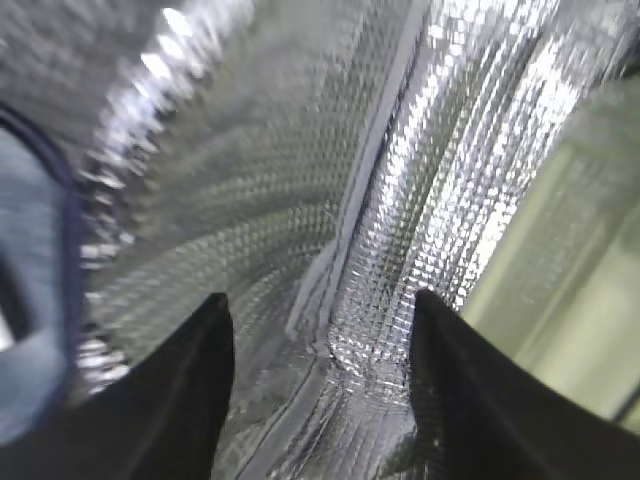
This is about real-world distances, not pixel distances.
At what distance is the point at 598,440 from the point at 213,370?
0.07 metres

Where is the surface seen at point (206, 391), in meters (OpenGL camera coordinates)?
(-0.022, -0.032, -0.094)

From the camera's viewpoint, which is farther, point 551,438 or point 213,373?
point 213,373

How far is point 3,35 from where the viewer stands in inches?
6.82

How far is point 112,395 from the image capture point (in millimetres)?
76

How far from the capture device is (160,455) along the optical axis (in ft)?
0.22

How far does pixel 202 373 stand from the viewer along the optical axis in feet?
0.30

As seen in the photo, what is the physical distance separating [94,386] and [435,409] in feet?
0.59

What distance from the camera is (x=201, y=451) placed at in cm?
9.2

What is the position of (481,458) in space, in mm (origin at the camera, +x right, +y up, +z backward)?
(23, -34, -71)

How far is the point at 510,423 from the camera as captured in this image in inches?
2.65

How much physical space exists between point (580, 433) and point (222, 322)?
69 mm

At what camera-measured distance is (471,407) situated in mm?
76

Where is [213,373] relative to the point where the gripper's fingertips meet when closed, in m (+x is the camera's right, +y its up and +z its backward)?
(-0.021, -0.005, 0.022)

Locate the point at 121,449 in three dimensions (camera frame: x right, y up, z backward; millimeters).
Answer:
(-25, -28, -61)

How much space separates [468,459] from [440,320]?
3.2 centimetres

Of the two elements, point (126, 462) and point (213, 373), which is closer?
point (126, 462)

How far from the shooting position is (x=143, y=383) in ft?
0.26

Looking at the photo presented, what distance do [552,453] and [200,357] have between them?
0.191 ft

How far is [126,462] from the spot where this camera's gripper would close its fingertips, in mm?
67

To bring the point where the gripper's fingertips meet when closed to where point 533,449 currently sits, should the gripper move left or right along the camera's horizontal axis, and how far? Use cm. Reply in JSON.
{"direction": "right", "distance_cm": 2.7}

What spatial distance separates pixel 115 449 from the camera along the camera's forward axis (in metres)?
0.06
